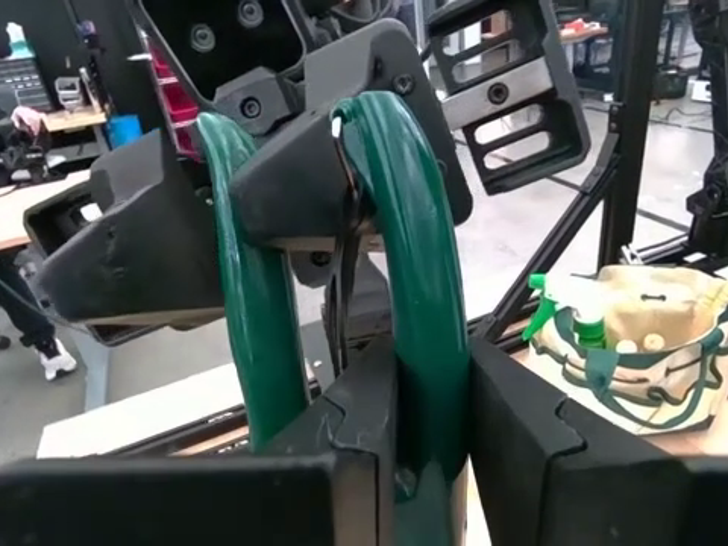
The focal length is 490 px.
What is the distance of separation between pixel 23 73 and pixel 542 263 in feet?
14.542

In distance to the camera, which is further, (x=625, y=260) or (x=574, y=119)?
(x=625, y=260)

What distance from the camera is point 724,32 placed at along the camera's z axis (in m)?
0.635

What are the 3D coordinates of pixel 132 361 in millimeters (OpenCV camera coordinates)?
(-1005, 387, 2170)

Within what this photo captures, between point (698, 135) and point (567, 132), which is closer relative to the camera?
point (567, 132)

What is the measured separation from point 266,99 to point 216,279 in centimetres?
7.1

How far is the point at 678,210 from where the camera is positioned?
9.380 feet

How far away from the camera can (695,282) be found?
500 millimetres

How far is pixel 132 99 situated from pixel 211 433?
3895 millimetres

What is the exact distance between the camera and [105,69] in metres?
3.713

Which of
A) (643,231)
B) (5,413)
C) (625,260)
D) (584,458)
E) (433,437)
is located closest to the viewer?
(584,458)

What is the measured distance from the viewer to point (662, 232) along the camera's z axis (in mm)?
2643

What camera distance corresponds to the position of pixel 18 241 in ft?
4.976

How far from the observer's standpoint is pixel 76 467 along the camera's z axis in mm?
36

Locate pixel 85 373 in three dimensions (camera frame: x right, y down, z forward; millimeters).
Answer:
(-1197, 435, 2152)

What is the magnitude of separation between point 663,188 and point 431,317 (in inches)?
145.33

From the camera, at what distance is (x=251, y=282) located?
8.9 centimetres

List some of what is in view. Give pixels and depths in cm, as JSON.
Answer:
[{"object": "pruning shears", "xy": [419, 228], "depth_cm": 8.4}]
